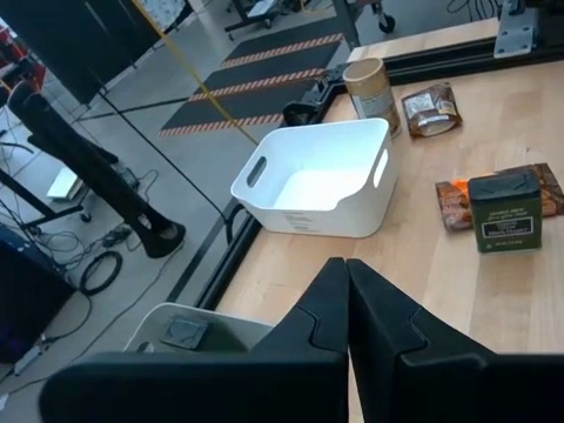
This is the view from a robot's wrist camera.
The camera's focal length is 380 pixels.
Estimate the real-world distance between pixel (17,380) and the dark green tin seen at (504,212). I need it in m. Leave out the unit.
2.40
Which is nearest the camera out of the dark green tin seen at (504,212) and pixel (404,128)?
dark green tin seen at (504,212)
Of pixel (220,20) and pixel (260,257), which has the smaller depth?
pixel (260,257)
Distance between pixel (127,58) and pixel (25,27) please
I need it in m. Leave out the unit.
1.17
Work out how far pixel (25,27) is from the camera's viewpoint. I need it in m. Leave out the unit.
4.32
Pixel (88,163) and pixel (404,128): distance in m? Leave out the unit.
1.68
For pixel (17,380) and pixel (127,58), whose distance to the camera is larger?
pixel (127,58)
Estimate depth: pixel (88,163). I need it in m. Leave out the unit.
1.85
